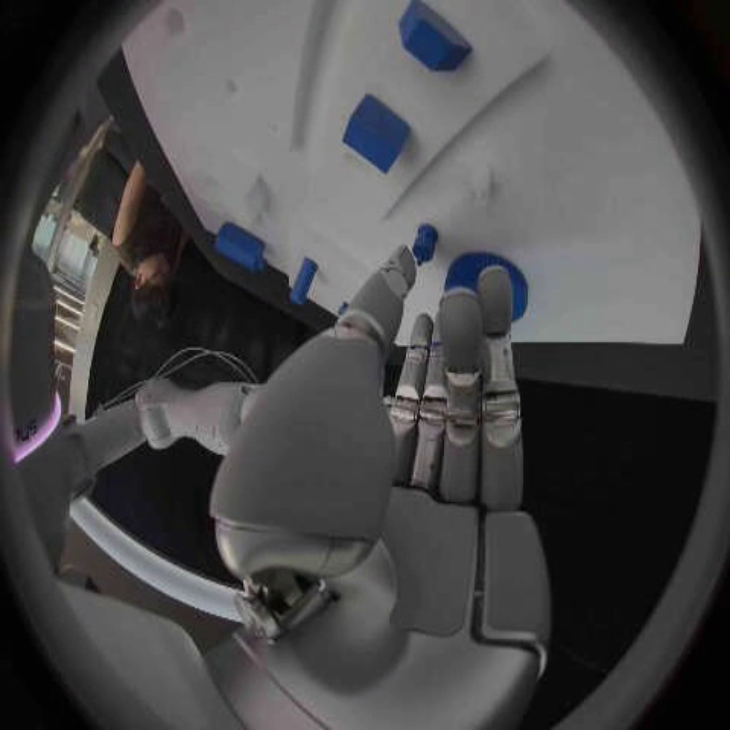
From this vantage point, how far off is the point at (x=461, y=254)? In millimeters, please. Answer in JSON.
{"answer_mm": 124}
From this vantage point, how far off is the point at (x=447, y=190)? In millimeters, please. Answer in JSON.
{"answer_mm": 88}
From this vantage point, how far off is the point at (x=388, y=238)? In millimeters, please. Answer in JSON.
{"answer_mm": 142}
